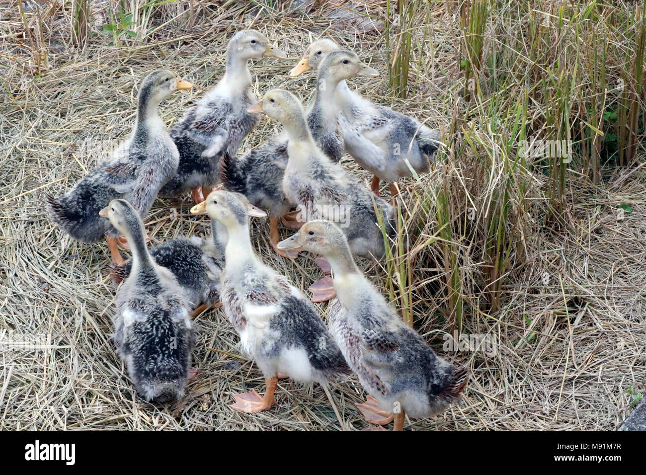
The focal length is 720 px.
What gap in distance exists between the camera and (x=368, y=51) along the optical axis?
580 centimetres

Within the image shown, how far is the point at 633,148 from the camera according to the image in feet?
15.5

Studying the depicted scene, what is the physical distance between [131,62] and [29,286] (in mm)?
2322

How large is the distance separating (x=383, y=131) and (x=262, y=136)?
100 centimetres

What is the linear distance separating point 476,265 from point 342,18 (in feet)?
10.3

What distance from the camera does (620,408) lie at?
11.4 ft

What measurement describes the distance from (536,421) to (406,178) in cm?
181

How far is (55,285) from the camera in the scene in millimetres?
4047

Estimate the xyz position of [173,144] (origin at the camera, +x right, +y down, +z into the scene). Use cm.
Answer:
(-89, -55, 430)

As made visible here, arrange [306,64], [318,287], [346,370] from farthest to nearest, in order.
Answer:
[306,64] → [318,287] → [346,370]

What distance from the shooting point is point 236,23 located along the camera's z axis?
236 inches

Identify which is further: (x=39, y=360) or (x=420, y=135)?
(x=420, y=135)

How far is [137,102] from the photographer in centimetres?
464

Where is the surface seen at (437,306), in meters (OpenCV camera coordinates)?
(0.60, 0.36, 3.79)

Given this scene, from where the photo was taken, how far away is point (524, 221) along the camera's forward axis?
387 centimetres

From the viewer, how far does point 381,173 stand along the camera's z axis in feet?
14.9

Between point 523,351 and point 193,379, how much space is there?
1.71 metres

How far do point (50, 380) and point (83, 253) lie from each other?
950mm

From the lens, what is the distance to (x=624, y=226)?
4.33 m

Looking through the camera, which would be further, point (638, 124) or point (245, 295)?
point (638, 124)

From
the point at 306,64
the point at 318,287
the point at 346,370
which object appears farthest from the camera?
the point at 306,64

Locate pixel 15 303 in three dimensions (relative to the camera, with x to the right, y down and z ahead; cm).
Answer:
(-168, 36, 396)
